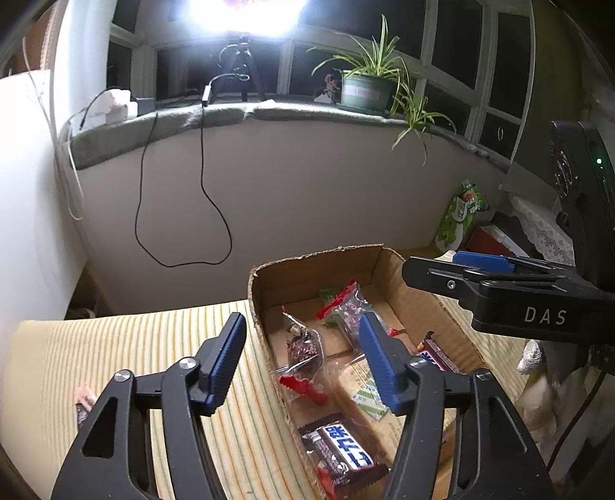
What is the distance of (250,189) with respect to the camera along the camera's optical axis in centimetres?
50.8

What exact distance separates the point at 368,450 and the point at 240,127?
1.725 feet

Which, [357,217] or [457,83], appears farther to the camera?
[457,83]

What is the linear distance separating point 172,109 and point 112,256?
1.282ft

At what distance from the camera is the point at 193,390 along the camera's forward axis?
67mm

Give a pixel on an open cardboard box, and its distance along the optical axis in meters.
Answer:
(318, 262), 0.257 meters

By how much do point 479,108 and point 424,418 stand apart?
222.0cm

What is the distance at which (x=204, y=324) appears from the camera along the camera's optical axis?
0.796 ft

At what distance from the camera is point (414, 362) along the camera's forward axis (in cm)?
7.5

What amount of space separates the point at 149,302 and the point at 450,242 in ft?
3.484

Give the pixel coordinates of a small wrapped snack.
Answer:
[82,403]

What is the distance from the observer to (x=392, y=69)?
0.443 meters

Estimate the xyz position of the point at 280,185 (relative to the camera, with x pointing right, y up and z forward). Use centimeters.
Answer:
(-5.3, 16.1, 52.6)

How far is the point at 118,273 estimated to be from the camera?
503mm

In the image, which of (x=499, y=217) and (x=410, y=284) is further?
(x=499, y=217)

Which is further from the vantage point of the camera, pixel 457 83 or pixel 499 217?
pixel 457 83

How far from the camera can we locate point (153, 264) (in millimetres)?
524

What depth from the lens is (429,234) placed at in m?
0.824

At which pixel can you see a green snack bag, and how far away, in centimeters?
(461,215), 70.5 centimeters

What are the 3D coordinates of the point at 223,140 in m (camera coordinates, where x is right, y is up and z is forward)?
(-0.160, 0.232, 0.418)
